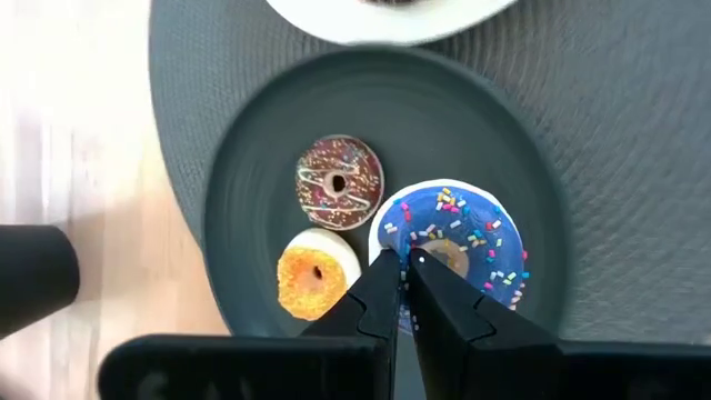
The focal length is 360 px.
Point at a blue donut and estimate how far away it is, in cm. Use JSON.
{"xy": [450, 220], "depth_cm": 10.6}
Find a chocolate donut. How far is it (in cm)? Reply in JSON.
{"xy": [339, 170], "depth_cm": 18.0}
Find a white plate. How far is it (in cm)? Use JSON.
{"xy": [344, 21], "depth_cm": 17.2}
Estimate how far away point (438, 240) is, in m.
0.11
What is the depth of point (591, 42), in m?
0.15
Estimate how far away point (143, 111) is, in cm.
26.7
